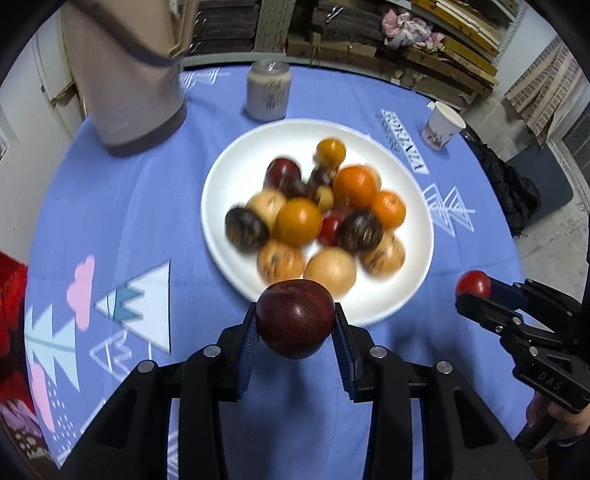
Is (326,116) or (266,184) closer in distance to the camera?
(266,184)

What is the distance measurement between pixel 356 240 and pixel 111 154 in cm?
37.9

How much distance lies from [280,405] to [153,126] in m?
0.376

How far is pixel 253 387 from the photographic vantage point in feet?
0.584

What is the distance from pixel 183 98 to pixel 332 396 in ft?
1.476

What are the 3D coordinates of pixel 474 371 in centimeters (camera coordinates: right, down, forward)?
(24.6, 16.5, 20.7)

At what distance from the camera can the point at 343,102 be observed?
35.8 centimetres

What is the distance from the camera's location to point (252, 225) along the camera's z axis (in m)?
0.181

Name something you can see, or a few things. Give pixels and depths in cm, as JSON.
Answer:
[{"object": "dark plum", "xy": [295, 318], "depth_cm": 9.2}]

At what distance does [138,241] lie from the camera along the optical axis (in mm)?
210

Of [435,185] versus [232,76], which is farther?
[232,76]

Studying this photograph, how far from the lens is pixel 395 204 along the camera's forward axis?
0.220 m

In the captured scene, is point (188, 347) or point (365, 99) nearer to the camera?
point (188, 347)

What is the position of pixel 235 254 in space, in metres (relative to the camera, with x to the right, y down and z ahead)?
(-0.056, 0.002, 0.204)

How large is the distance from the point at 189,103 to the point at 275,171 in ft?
0.863

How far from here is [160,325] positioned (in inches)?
7.26

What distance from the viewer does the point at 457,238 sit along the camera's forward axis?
0.920 feet

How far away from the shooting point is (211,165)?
259 millimetres
